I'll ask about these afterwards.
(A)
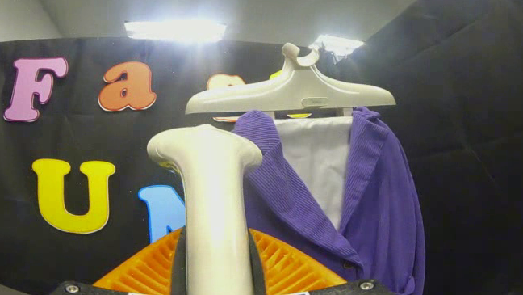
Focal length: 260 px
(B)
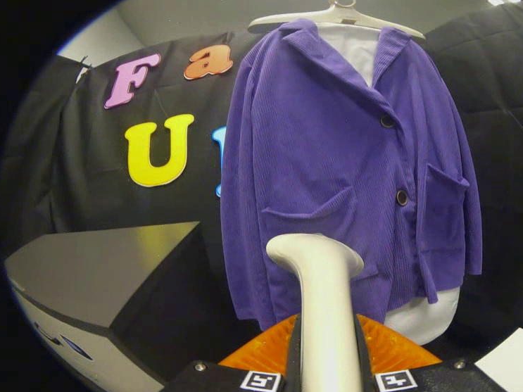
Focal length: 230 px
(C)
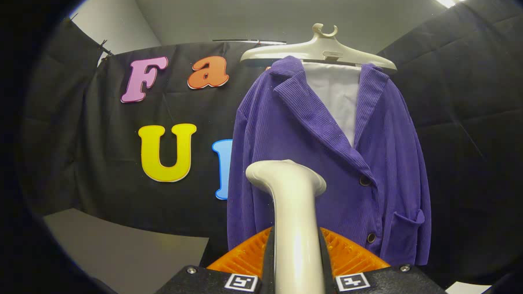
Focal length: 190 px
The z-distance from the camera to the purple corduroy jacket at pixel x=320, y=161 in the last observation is 31.3 cm.
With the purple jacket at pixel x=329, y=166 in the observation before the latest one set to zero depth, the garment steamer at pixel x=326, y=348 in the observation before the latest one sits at -23.4 cm.
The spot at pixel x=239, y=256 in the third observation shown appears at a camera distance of 9.5 cm.
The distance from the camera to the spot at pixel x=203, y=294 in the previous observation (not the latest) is 32.4 cm.
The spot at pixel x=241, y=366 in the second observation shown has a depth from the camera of 7.5 cm.
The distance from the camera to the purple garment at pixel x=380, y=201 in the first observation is 39.7 cm.
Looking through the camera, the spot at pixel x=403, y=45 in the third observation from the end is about 90.1 cm away.
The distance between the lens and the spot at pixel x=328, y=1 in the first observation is 258.1 cm.
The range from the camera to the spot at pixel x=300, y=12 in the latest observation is 195.8 cm.
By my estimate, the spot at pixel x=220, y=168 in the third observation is 92.3 cm from the camera.
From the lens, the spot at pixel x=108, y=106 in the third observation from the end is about 90.0 cm away.
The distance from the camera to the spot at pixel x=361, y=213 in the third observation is 28.5 cm.
